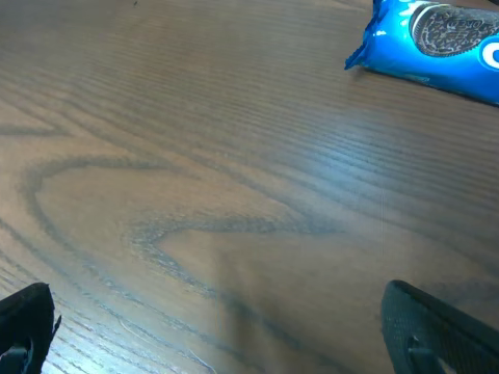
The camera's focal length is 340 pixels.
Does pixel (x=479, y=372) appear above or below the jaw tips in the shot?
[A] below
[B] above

[A] below

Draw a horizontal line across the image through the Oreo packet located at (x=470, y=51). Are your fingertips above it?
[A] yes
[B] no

[B] no

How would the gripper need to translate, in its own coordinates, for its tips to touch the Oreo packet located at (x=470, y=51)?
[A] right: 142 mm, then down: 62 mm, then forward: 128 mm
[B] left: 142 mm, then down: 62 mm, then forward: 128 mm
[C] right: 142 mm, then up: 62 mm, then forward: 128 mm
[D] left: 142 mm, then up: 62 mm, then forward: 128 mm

[C] right: 142 mm, then up: 62 mm, then forward: 128 mm

